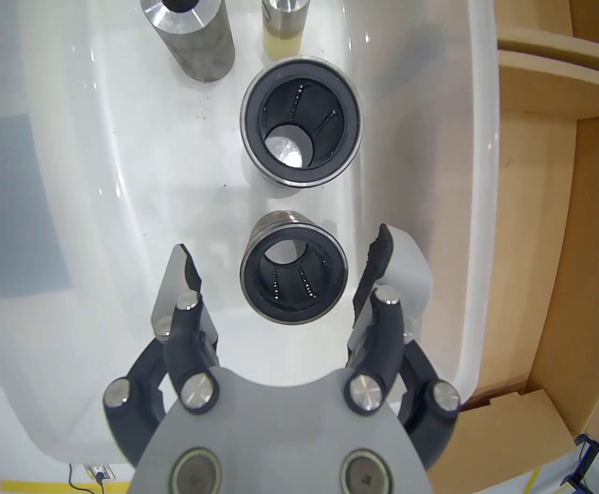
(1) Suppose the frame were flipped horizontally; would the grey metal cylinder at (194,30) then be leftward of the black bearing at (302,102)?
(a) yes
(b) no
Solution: b
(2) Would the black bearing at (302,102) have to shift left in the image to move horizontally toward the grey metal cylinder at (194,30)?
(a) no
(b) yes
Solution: b
